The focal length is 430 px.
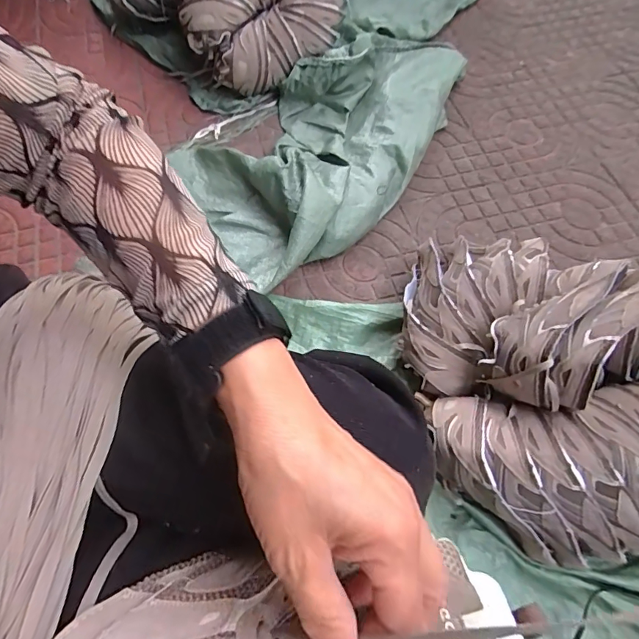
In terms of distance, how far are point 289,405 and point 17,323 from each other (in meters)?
0.210

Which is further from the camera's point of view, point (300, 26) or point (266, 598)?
point (300, 26)

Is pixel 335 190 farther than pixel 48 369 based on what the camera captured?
Yes

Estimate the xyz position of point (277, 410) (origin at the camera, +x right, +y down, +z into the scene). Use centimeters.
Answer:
(-2.0, 4.0, 19.7)

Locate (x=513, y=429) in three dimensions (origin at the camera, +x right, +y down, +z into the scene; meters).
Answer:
(0.263, 0.145, 0.630)

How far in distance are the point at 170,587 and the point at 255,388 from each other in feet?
0.536

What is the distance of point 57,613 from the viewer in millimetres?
250

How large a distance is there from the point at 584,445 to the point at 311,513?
1.754 feet

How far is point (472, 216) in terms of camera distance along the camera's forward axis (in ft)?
3.063

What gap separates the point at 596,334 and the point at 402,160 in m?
0.528

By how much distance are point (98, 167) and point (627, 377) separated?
79.4cm

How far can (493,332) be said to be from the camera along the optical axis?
65.2 cm

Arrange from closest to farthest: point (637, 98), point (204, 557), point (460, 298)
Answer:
point (204, 557) → point (460, 298) → point (637, 98)

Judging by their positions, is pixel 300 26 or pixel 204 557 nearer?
pixel 204 557

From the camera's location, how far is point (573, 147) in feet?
3.225

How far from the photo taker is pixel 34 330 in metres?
0.280

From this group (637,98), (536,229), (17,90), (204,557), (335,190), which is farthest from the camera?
(637,98)

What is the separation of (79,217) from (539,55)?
124.9cm

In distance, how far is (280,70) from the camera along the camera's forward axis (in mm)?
979

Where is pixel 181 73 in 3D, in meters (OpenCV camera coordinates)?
(-0.362, -0.647, 1.047)

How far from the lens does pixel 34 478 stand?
0.253 metres

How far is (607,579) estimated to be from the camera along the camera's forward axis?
2.191 feet

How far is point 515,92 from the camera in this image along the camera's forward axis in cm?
105.8
